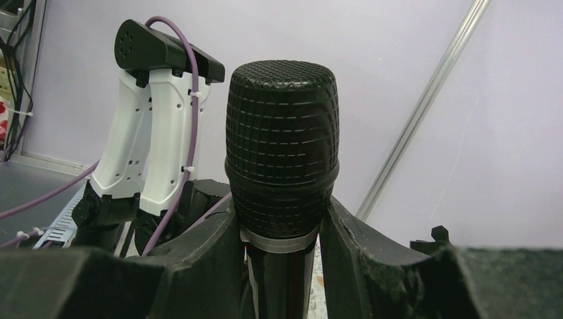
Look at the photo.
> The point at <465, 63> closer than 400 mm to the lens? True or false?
false
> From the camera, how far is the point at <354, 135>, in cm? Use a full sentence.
Seen from the camera, the point at <354, 135> lies at a depth of 92 cm.
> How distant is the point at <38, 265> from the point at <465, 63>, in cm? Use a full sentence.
Taking depth into account, the point at <465, 63> and the point at <38, 265> are 103 cm apart.
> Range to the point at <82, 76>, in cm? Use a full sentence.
The point at <82, 76> lies at roughly 67 cm from the camera.
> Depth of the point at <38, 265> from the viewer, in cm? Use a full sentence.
The point at <38, 265> has a depth from the camera of 3 cm.
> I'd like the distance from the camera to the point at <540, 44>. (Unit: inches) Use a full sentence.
From where the picture was taken, the point at <540, 44> is about 27 in away.
